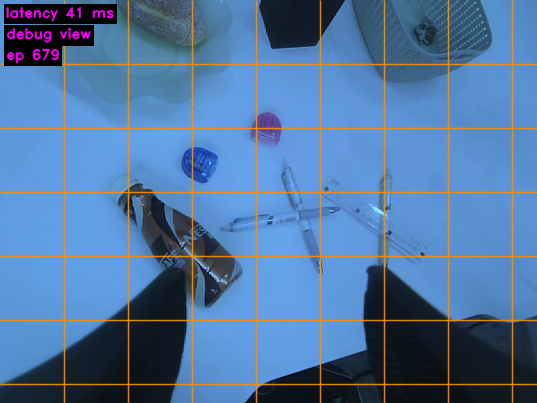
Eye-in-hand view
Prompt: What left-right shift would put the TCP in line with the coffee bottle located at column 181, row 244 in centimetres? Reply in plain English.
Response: I'd say 9.2 cm left.

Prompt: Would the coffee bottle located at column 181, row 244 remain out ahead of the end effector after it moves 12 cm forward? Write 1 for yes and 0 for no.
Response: 1

